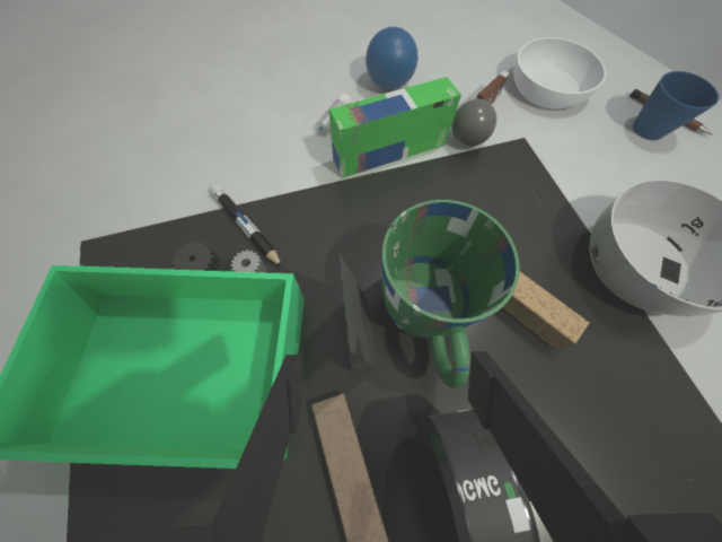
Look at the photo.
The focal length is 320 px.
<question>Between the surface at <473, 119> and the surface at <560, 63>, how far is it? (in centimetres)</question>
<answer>19</answer>
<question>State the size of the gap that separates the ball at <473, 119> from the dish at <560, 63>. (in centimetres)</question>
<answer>7</answer>
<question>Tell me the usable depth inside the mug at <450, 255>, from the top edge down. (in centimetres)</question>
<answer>8</answer>
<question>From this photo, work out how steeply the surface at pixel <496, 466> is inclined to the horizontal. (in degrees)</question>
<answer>24</answer>
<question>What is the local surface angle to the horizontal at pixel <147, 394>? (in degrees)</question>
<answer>0</answer>
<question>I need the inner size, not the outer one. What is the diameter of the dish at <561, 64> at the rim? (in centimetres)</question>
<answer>9</answer>
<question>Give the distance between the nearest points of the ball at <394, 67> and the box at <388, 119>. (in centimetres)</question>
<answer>5</answer>
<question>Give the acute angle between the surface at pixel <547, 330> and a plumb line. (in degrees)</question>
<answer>1</answer>
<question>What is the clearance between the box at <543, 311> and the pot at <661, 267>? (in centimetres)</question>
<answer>4</answer>
